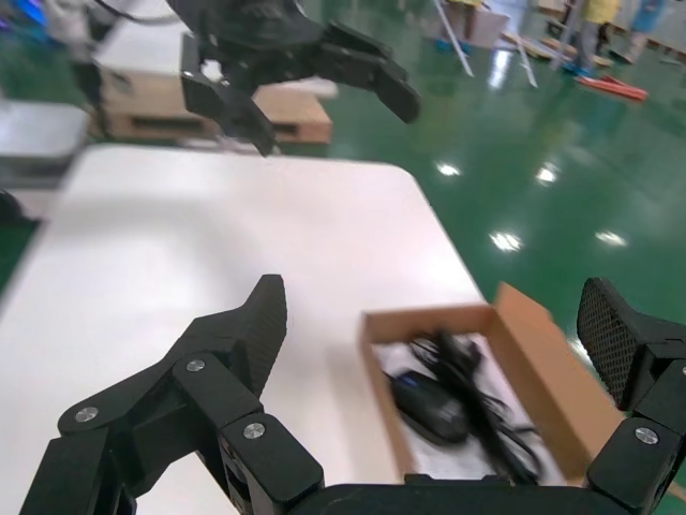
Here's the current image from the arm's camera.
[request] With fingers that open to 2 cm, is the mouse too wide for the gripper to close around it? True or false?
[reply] true
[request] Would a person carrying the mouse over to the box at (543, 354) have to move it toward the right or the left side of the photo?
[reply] right
